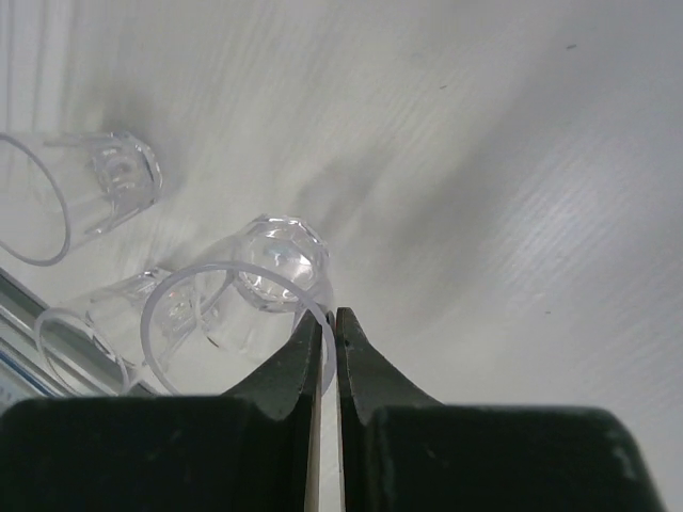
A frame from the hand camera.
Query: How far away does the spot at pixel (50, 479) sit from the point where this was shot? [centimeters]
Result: It's about 3.0 cm away.
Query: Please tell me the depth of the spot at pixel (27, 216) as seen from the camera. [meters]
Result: The camera is 0.254 m from the spot at pixel (27, 216).
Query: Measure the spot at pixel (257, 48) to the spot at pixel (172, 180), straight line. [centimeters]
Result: ~9.4 cm
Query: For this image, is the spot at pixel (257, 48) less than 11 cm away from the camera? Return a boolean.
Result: False
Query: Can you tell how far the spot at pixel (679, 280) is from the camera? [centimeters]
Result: That's 17.7 cm.
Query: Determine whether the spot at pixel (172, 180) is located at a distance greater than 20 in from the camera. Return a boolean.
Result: False
